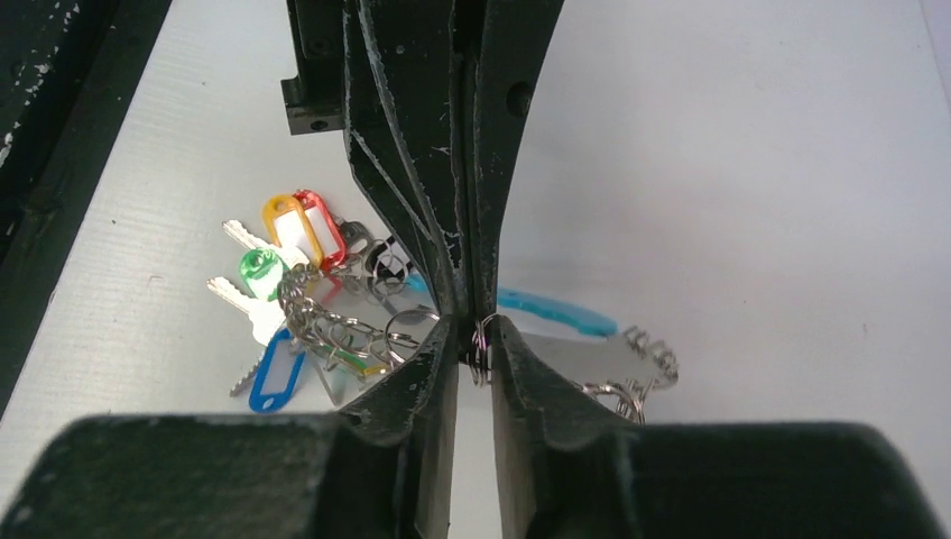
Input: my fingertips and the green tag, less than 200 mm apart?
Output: Yes
